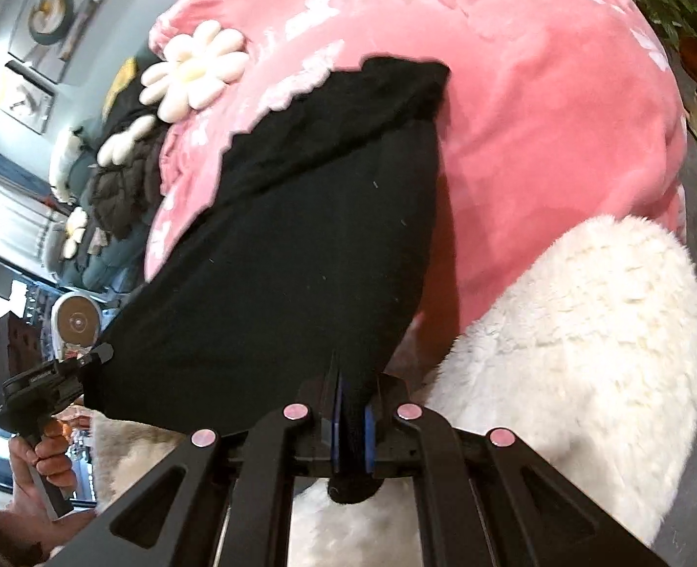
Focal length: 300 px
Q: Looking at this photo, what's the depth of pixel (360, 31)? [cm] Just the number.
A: 48.7
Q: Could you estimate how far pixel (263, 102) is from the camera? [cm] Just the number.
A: 54.5
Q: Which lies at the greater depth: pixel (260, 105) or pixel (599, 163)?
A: pixel (260, 105)
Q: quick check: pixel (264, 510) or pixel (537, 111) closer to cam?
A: pixel (264, 510)
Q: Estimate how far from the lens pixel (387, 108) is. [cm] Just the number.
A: 30.0
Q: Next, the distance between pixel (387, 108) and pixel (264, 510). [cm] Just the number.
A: 35.7
